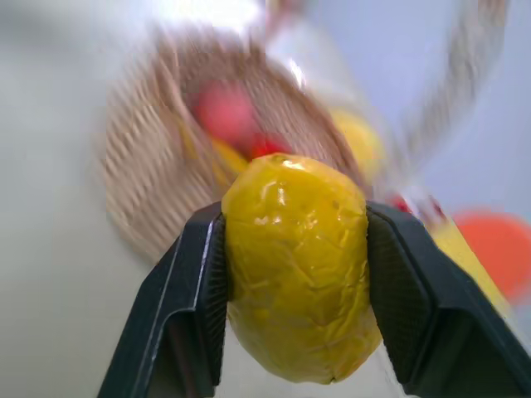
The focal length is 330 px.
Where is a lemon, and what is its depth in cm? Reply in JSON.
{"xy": [301, 315], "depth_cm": 7.6}
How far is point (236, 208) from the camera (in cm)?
8.1
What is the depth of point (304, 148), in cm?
33.3
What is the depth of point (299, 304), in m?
0.07
